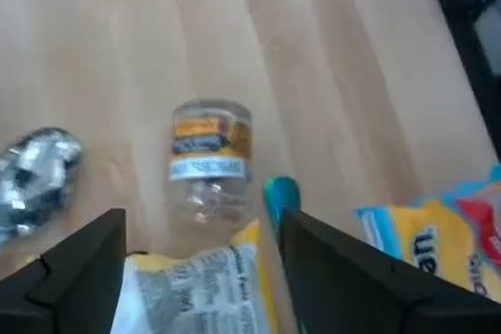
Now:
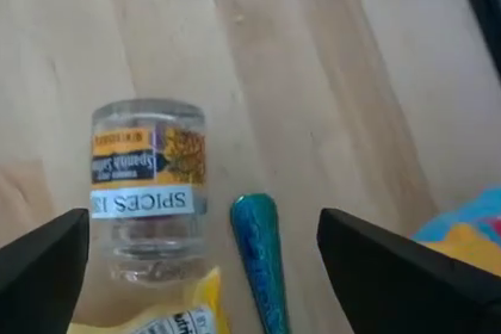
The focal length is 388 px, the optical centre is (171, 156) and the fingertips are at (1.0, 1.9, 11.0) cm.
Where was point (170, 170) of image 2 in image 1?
[230, 147]
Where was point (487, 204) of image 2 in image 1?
[459, 191]
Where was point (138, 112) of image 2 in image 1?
[208, 108]
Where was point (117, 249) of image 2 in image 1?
[189, 199]
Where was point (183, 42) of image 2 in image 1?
[233, 64]
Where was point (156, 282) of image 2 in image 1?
[217, 222]
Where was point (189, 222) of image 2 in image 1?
[240, 185]
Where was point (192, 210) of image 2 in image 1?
[244, 176]
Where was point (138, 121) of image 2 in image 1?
[207, 114]
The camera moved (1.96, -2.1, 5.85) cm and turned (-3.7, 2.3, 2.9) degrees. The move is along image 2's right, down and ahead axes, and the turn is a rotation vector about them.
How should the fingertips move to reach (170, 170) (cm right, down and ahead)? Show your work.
In image 1: (230, 147)
Lens distortion: small
Without the rotation = (230, 147) rotated by (3.7, -2.3, -2.9) degrees = (213, 119)
Shift in y = 119 − 170 = -51 px
Pixels from centre = 119 − 156 = -37 px
Depth = (focal length × move down − pixels from centre × move ahead) / shift = (388 × (-2.1) − (-37) × 5.85) / (-51) = (-814.8 − (-216.45)) / (-51) = -598.35 / (-51) = 11.7 cm
Right of the camera = (x − centre x) × depth / focal length = (170 − 171) × 11.7 / 388 = 0.0 cm
Down from the camera = (y − centre y) × depth / focal length = (170 − 156) × 11.7 / 388 = 0.4 cm
Offset = (right, down, depth) − fingertips = (0.0, 0.4, 11.7) − (1.0, 1.9, 11.0) = (-1.0, -1.5, 0.7) cm
Between the fingers? maybe
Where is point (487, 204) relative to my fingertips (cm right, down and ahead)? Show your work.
In image 1: (459, 191)
Lens distortion: small
Without the rotation = (459, 191) rotated by (3.7, -2.3, -2.9) degrees = (436, 151)
Shift in y = 151 − 204 = -53 px
Pixels from centre = 151 − 156 = -5 px
Depth = (focal length × move down − pixels from centre × move ahead) / shift = (388 × (-2.1) − (-5) × 5.85) / (-53) = (-814.8 − (-29.25)) / (-53) = -785.55 / (-53) = 14.8 cm
Right of the camera ≈ 12.2 cm
Down from the camera ≈ 1.9 cm
Offset = (right, down, depth) − fingertips = (12.2, 1.9, 14.8) − (1.0, 1.9, 11.0) = (11.2, 0.0, 3.8) cm
Between the fingers? no
